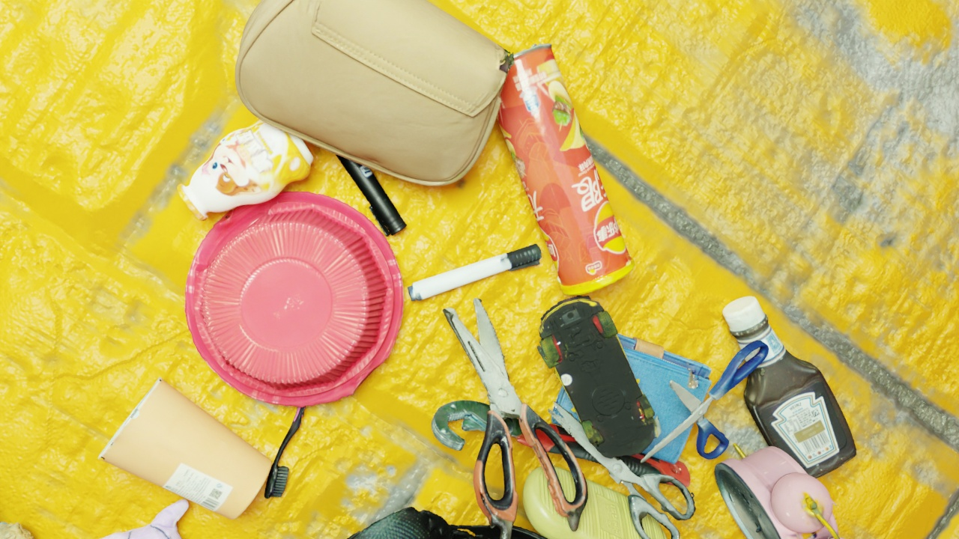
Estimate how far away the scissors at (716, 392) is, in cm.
64.4
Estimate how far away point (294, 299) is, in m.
0.554
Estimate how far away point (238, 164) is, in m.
0.546
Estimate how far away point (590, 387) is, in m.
0.608
